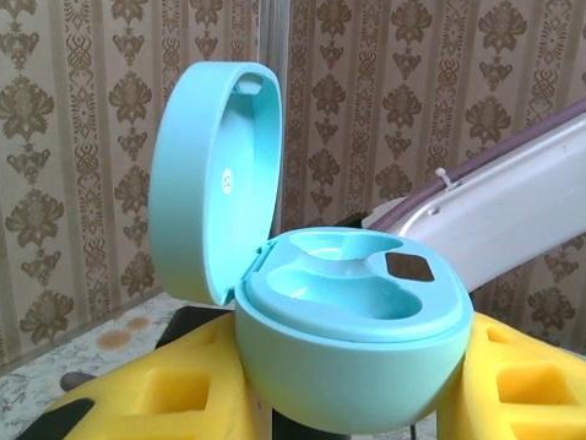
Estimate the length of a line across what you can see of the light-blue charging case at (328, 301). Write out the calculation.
Actual span ≈ 5.6 cm
Opposite edges: (162, 121), (430, 412)
Span in the image = √((430 − 162)² + (412 − 121)²) = 396 px
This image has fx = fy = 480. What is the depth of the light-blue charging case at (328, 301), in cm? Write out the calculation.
Distance = focal length × actual span ÷ span in the image = 480 × 5.6 ÷ 396 = 6.8 cm
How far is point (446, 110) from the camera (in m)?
0.751
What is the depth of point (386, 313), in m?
0.078
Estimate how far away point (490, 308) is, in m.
0.777
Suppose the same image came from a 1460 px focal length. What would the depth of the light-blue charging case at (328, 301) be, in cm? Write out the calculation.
Distance = focal length × actual span ÷ span in the image = 1460 × 5.6 ÷ 396 = 20.6 cm
